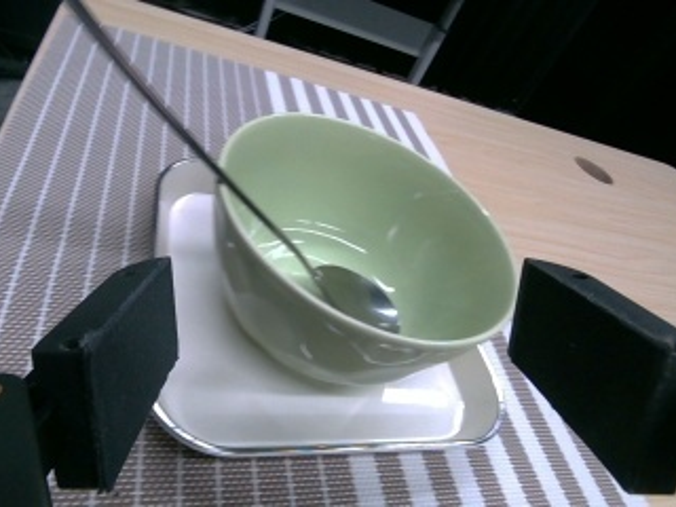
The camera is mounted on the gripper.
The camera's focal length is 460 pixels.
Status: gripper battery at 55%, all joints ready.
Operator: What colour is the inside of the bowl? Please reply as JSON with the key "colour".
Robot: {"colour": "light green"}
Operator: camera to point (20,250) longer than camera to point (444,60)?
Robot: no
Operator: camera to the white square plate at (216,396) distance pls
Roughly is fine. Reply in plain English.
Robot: Maybe 0.17 metres.
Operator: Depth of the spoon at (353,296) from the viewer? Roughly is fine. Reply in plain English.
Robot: 0.20 metres from the camera.
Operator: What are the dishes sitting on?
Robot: A striped placemat on a wooden table
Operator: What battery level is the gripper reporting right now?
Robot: 55%
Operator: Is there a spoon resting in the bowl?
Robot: Yes, there is.
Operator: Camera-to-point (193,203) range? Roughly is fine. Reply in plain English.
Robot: About 0.23 metres.
